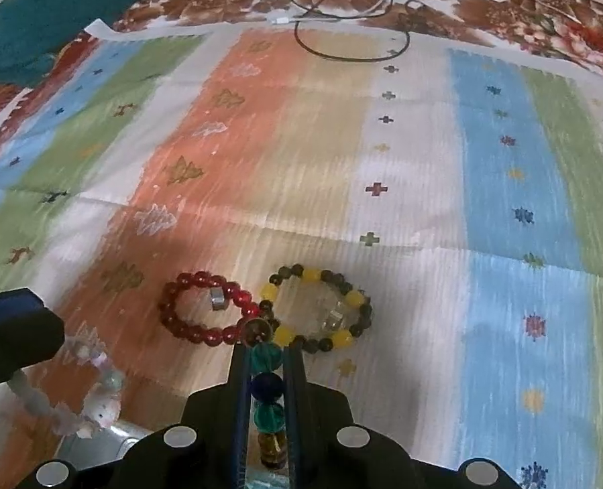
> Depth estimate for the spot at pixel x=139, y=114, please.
~47.3 centimeters.
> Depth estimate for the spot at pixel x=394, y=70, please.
~50.4 centimeters.
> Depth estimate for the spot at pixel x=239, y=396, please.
~9.1 centimeters.
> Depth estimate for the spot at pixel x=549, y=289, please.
~29.2 centimeters.
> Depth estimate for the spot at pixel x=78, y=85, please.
~55.6 centimeters.
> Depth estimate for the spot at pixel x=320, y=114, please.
~44.6 centimeters.
